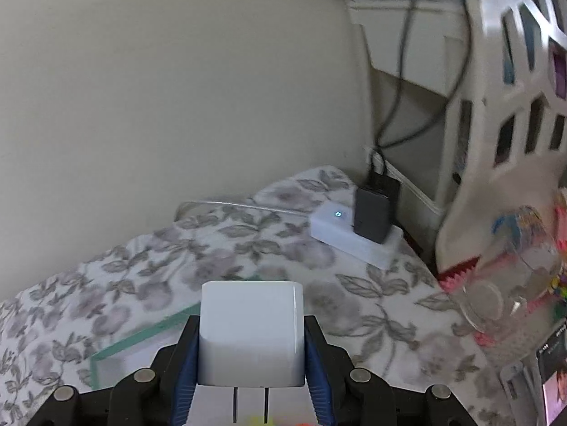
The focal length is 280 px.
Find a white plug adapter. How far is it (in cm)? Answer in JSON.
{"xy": [252, 323], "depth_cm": 10.2}
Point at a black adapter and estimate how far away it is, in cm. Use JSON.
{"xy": [375, 201], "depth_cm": 25.4}
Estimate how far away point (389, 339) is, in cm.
24.3
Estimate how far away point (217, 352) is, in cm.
9.9
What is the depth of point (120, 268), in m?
0.41
